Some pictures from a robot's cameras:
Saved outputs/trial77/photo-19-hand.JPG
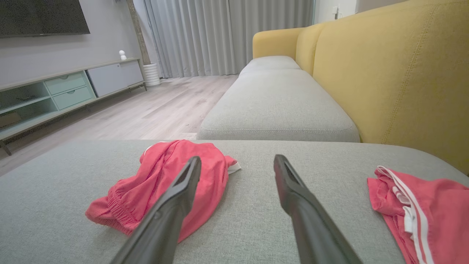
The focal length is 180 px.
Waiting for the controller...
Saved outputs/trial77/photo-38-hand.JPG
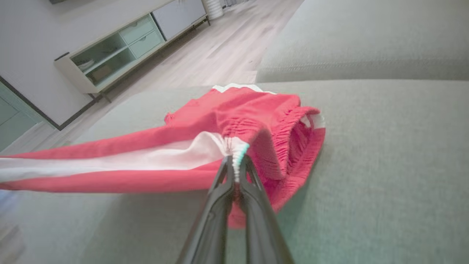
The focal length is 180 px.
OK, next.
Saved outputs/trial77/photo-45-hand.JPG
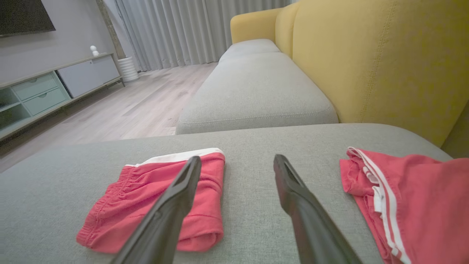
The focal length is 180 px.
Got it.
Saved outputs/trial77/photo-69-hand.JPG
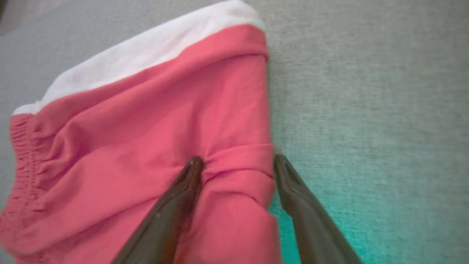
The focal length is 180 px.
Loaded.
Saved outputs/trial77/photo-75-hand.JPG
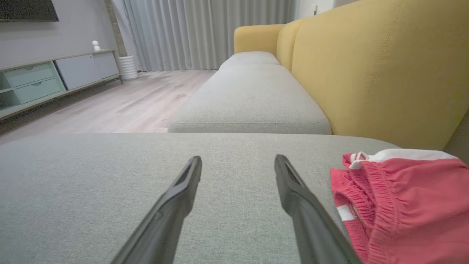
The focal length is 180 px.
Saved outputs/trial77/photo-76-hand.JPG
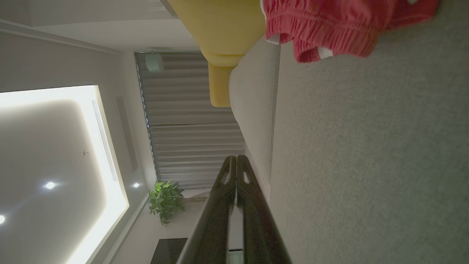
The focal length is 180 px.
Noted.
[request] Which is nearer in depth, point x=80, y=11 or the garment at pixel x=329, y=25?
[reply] garment at pixel x=329, y=25
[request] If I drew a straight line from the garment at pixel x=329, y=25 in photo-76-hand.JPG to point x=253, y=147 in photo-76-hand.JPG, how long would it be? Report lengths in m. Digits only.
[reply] 0.65
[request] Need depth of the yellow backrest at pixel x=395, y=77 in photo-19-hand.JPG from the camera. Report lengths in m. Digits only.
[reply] 0.45
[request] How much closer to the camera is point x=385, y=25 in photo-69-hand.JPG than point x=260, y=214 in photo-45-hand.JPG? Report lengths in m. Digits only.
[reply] 0.14
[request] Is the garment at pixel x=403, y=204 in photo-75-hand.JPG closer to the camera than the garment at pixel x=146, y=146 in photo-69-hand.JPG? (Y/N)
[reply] N
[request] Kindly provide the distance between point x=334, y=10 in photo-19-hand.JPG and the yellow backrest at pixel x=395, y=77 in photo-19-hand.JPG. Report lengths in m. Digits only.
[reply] 1.96
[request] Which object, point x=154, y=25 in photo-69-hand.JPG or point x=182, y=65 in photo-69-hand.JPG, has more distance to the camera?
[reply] point x=154, y=25 in photo-69-hand.JPG
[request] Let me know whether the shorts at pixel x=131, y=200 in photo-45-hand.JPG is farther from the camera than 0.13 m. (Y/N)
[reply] Y
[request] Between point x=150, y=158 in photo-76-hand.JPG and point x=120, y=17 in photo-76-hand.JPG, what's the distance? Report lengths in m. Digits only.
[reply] 2.82
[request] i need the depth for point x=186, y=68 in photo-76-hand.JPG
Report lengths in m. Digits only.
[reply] 3.41
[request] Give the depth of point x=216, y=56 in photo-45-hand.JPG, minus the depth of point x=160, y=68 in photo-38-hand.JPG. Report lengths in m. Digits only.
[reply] 1.39
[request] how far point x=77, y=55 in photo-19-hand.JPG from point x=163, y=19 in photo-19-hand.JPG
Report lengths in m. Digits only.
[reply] 1.81
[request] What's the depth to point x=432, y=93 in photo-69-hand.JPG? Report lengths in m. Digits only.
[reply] 0.08
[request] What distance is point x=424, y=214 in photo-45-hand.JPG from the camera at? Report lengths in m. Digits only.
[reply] 0.18
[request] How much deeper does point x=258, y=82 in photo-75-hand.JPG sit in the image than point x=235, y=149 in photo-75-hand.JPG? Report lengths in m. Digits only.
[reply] 0.50
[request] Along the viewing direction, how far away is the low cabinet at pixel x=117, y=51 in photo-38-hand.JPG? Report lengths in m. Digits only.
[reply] 1.78
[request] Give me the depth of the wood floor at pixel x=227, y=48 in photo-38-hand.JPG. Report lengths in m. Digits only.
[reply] 1.75
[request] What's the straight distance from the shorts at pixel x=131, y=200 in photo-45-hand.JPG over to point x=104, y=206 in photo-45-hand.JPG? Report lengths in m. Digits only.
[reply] 0.03
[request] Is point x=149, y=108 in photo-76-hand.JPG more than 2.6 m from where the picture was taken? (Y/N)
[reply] Y
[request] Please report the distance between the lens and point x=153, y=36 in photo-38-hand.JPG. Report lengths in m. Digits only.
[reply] 2.01
